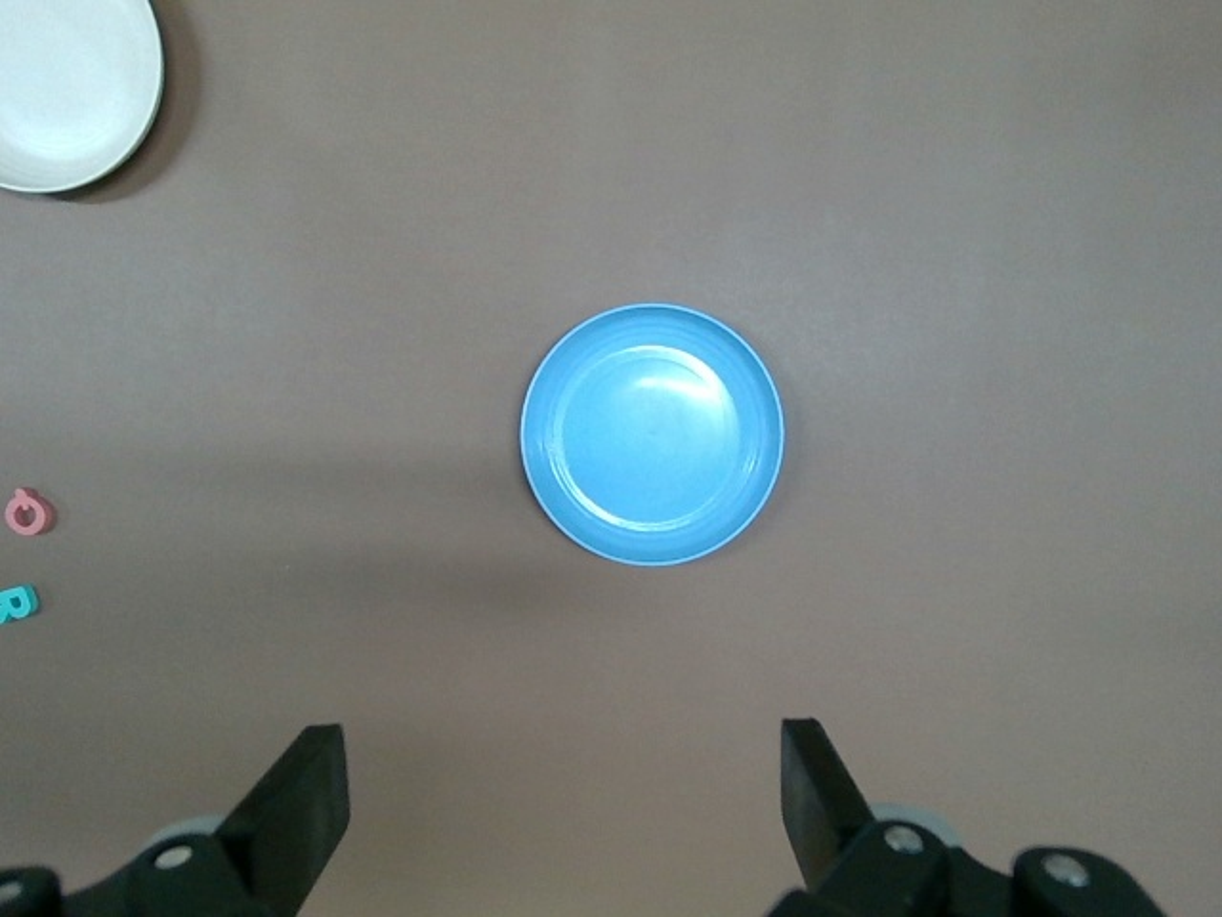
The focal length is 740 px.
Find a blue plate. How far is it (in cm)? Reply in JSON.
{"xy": [652, 436], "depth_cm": 57.3}
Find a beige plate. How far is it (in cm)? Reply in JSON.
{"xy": [67, 88], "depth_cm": 56.3}
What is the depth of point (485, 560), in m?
0.593
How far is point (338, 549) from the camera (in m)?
0.596
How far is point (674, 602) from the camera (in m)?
0.591
